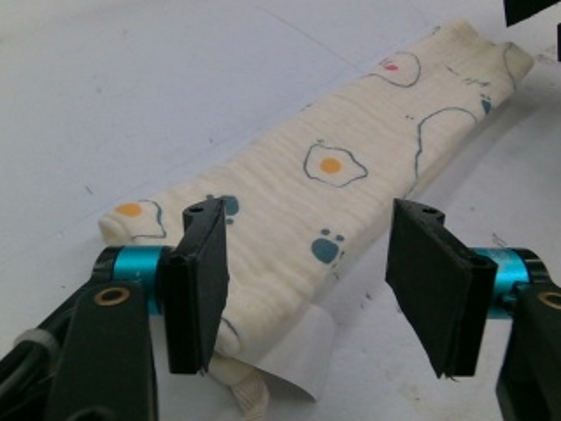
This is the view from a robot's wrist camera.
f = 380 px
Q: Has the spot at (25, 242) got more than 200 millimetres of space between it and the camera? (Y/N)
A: N
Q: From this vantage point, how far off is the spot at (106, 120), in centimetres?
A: Roughly 19.8 centimetres.
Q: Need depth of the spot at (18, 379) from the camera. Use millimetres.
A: Roughly 58 millimetres from the viewpoint.
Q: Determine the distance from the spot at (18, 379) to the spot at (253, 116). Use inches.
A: 7.2 inches or so.
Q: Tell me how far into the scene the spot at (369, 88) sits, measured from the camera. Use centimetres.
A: Somewhere near 21.6 centimetres.
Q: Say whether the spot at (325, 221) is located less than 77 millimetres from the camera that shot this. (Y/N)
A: N
